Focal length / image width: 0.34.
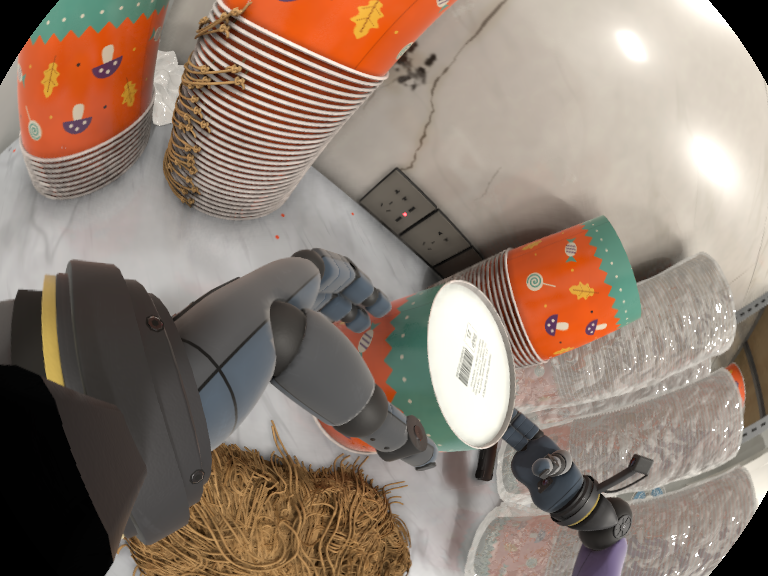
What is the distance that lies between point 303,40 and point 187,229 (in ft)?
0.670

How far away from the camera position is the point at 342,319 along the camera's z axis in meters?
0.174

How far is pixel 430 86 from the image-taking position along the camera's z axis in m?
0.241

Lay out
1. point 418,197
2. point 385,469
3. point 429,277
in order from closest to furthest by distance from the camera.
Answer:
1. point 385,469
2. point 418,197
3. point 429,277

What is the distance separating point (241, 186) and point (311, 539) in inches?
12.24

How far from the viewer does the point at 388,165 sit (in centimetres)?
33.9

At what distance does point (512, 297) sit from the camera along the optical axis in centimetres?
27.8

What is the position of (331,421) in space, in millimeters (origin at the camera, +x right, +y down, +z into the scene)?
(-17, 43, 76)

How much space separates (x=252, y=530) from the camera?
110mm

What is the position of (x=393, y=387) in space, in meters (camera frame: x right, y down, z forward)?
(0.006, 0.067, 0.168)

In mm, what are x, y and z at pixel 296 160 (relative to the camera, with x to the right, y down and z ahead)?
(-81, -119, 214)

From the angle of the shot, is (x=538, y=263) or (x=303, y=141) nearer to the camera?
(x=303, y=141)

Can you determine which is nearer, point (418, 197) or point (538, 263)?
point (538, 263)

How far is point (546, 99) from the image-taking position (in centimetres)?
20.9

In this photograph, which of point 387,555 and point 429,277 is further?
point 429,277

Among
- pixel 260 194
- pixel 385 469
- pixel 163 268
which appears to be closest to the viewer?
pixel 163 268

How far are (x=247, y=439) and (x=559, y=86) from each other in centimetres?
49.0

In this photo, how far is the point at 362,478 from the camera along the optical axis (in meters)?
0.233

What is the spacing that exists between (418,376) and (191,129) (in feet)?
0.834

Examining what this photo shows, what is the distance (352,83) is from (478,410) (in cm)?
26.7

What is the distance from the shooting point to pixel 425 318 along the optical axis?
0.171 meters

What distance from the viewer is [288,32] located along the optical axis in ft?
0.309

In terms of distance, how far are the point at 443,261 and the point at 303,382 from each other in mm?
407
